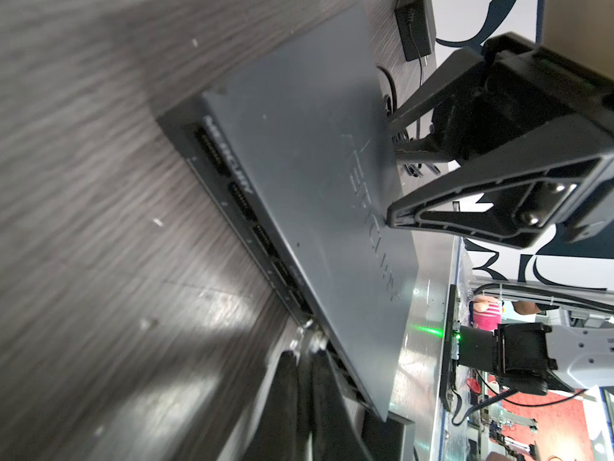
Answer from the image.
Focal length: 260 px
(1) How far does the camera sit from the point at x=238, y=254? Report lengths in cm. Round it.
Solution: 9 centimeters
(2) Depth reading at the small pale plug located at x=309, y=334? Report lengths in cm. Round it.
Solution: 10 centimeters
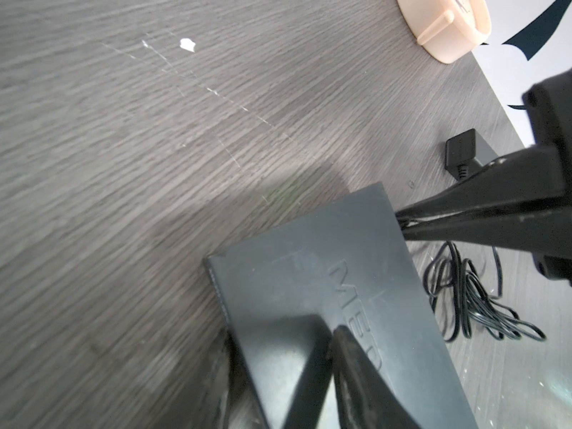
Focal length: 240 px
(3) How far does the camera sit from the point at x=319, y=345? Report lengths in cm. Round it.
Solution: 9 centimeters
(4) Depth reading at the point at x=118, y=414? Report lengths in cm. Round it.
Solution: 8 centimeters
